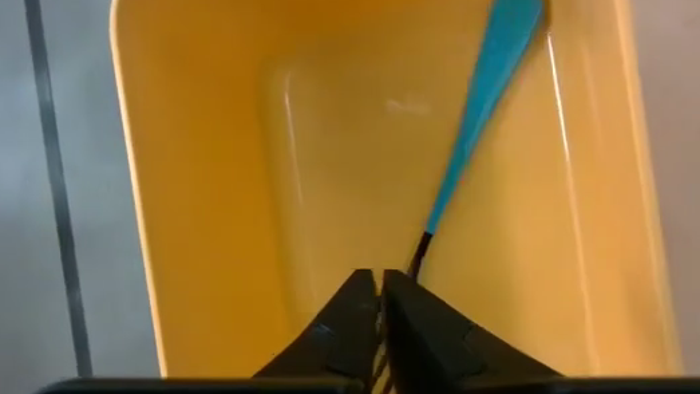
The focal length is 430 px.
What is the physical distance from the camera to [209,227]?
0.142 meters

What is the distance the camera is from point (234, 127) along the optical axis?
16.3 cm

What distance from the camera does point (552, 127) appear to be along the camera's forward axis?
0.150 meters

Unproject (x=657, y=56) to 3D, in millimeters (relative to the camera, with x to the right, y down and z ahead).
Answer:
(100, -45, 143)

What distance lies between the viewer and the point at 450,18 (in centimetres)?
15.9

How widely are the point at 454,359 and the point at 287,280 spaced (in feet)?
0.410

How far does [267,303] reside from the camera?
0.166m

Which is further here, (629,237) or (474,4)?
(474,4)

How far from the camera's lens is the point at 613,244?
0.439 feet

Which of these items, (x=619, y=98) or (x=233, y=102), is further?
(x=233, y=102)

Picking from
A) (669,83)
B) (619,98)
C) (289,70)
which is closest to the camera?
(619,98)

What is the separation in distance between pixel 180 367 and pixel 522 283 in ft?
0.385

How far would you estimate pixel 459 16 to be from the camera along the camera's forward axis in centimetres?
15.8

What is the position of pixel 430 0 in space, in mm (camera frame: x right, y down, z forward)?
(29, -71, 161)

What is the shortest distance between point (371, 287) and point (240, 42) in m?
0.112

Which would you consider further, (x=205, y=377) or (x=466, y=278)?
(x=466, y=278)

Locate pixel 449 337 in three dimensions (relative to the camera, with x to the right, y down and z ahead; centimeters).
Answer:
(1.6, 2.3, 6.9)

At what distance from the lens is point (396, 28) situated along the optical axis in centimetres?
16.6

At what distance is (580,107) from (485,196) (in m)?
0.042

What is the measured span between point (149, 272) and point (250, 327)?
4.9 cm

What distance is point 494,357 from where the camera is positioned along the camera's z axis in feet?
0.206

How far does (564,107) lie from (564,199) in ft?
0.101

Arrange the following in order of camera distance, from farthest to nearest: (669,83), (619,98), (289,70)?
(289,70) > (669,83) > (619,98)
